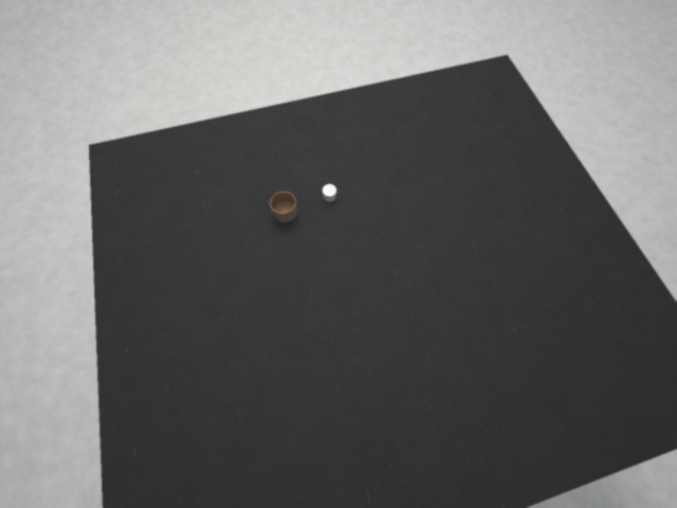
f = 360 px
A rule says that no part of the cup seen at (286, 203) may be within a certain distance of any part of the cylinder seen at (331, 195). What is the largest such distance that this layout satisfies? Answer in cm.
8cm.
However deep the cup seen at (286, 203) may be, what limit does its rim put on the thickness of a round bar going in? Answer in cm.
6cm.
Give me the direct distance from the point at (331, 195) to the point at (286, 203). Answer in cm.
12cm.
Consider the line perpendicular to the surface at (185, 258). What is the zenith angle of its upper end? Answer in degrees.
0°.
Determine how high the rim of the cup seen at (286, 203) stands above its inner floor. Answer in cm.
4cm.
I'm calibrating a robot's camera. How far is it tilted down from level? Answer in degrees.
67°.
